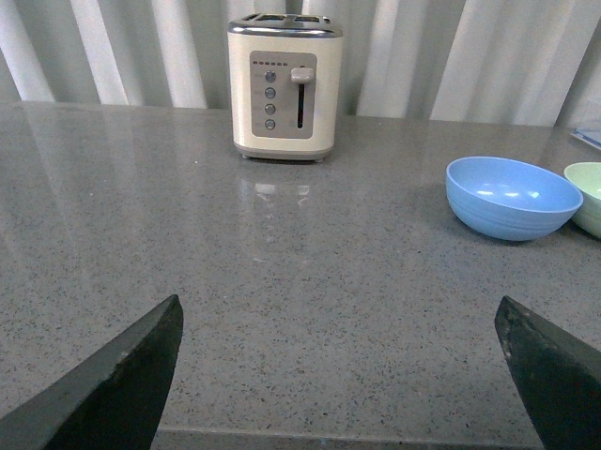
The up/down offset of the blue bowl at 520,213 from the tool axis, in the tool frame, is 3.5 in down.
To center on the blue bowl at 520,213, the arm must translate right.
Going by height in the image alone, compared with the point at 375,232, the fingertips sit lower.
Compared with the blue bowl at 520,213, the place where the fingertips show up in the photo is lower.
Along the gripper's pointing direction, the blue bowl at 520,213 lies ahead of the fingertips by 9.1 in.
